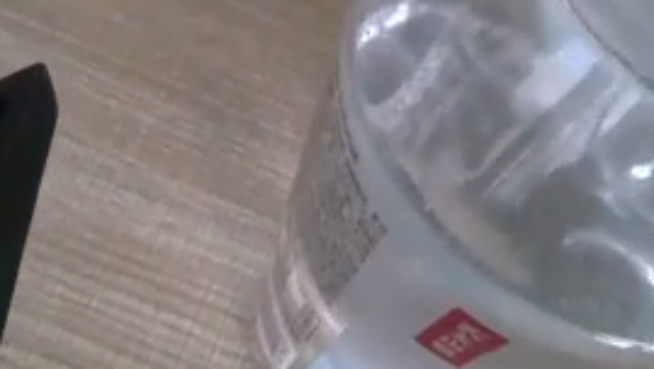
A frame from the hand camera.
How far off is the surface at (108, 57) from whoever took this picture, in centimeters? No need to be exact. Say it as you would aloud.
Twenty-three centimetres

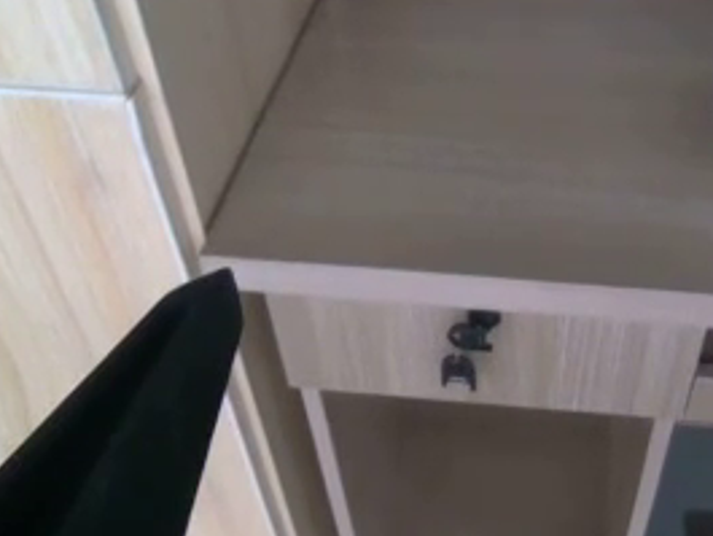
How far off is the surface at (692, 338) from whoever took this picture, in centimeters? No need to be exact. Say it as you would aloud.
Fifty-five centimetres

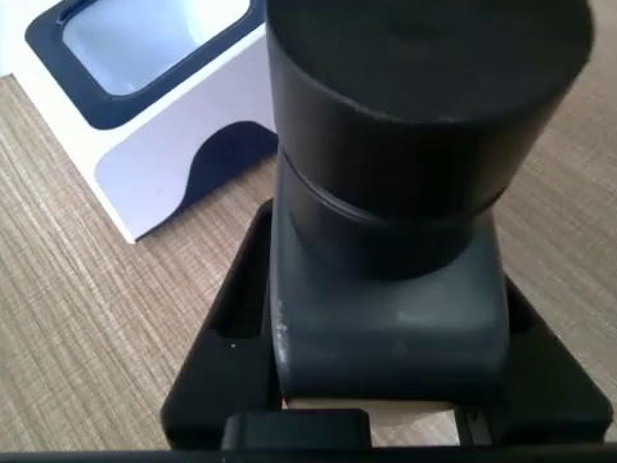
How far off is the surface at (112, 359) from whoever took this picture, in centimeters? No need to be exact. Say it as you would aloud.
Sixteen centimetres

